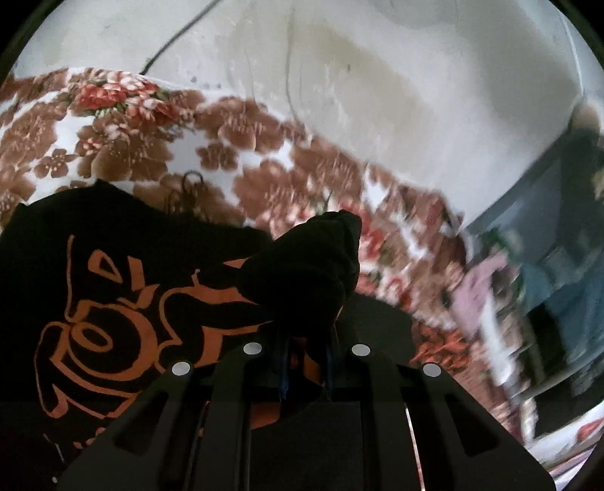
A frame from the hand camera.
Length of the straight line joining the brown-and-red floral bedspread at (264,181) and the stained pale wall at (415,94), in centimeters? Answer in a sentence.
The stained pale wall at (415,94) lies at a distance from the brown-and-red floral bedspread at (264,181) of about 47.3 cm.
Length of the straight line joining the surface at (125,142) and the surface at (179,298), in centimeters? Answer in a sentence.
The surface at (179,298) lies at a distance from the surface at (125,142) of about 30.4 cm.
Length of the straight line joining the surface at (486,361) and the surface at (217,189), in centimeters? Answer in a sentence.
The surface at (217,189) lies at a distance from the surface at (486,361) of about 95.7 cm.
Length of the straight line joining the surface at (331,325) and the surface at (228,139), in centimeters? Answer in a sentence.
The surface at (228,139) lies at a distance from the surface at (331,325) of about 43.8 cm.
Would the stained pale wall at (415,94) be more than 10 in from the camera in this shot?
Yes.
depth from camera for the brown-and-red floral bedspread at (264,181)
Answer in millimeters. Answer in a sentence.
Seen from the camera, the brown-and-red floral bedspread at (264,181) lies at a depth of 421 mm.
